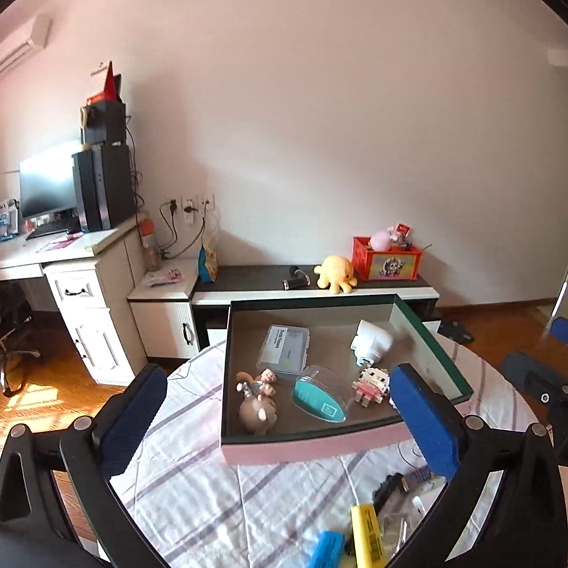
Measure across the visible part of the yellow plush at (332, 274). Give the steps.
True size ≈ 17.7 cm
Edge pixels: (316, 274), (354, 274)
Size in pixels = 354 − 316 = 38 px
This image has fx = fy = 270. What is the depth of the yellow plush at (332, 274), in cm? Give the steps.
Depth = focal length × true size ÷ size in pixels = 270 × 17.7 ÷ 38 = 125.8 cm
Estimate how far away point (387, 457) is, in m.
0.231
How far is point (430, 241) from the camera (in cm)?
144.6
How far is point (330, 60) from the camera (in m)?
0.974
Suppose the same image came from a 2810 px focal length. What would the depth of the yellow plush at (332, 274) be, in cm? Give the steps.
Depth = focal length × true size ÷ size in pixels = 2810 × 17.7 ÷ 38 = 1308.9 cm
